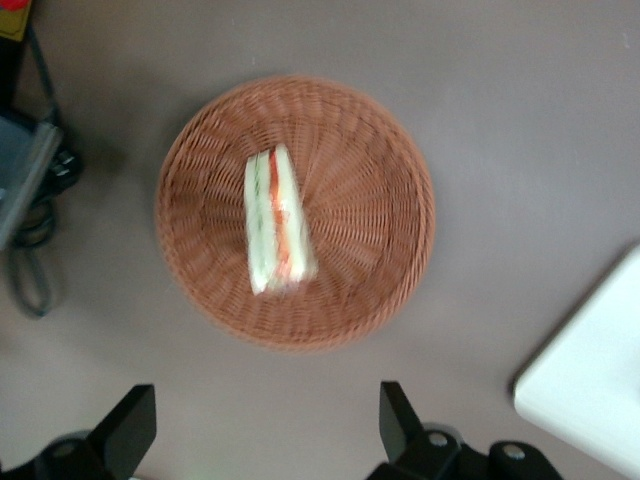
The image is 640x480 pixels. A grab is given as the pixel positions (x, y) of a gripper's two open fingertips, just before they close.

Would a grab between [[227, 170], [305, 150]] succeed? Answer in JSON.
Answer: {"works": false, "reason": "slips"}

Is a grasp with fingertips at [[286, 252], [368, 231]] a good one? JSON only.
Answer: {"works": false, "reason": "finger_hits_object"}

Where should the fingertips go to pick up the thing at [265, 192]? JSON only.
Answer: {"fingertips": [[237, 260], [320, 241]]}

